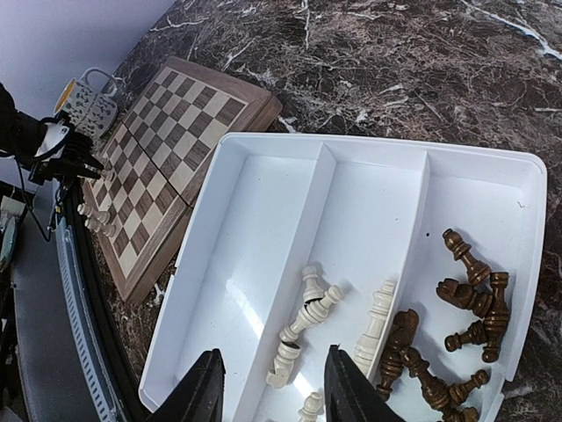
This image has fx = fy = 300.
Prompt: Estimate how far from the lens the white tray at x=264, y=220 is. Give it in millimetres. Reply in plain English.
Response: Close to 270 mm.

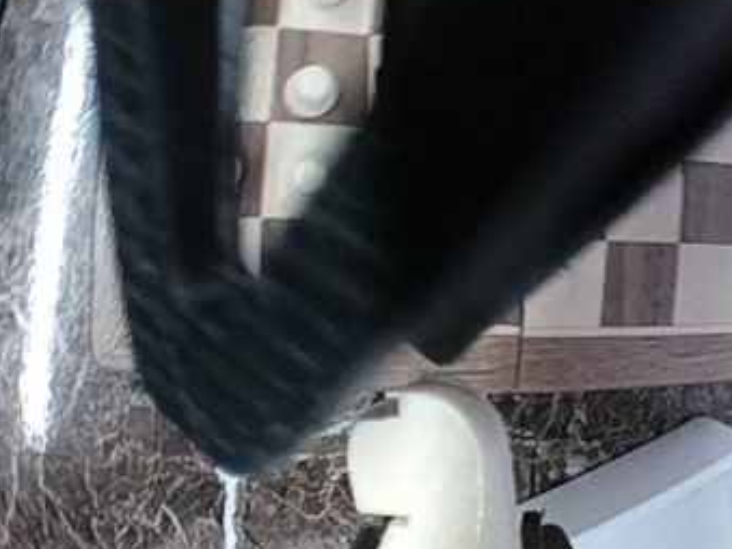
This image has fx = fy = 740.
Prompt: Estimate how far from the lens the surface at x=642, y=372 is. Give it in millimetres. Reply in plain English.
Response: Close to 255 mm.

